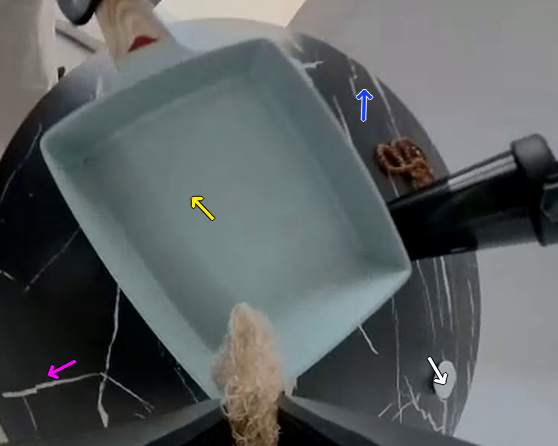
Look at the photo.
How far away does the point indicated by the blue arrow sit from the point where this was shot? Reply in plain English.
Depth: 38.5 centimetres.
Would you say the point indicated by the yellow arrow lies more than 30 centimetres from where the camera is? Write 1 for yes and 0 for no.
0
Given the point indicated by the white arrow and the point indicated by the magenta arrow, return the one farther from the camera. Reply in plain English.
I think the point indicated by the white arrow.
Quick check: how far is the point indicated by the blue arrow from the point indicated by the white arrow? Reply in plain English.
Just about 47.9 centimetres.
